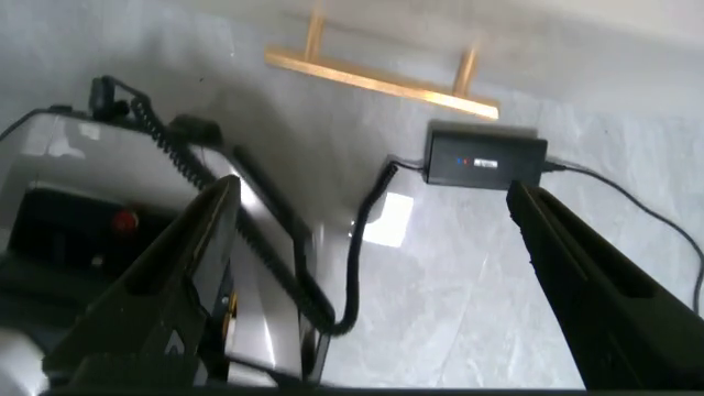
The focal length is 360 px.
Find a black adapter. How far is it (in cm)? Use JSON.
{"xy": [480, 155], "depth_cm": 67.6}
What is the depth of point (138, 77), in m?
0.662
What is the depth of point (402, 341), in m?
0.850
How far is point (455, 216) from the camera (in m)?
0.738
